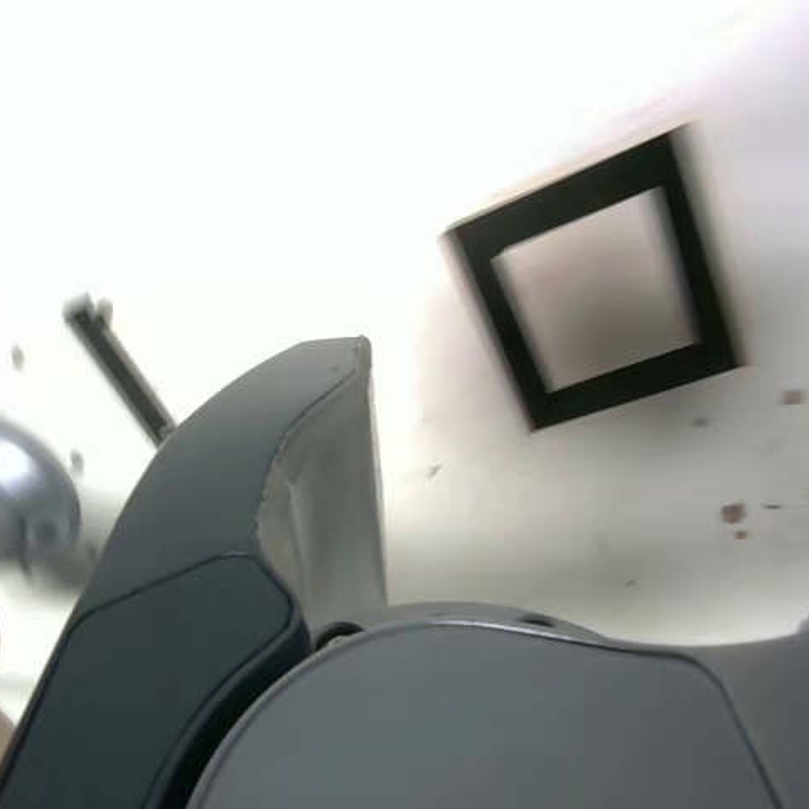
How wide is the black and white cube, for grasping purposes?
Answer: That'd be about 92 mm.
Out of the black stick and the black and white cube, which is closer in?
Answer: the black and white cube
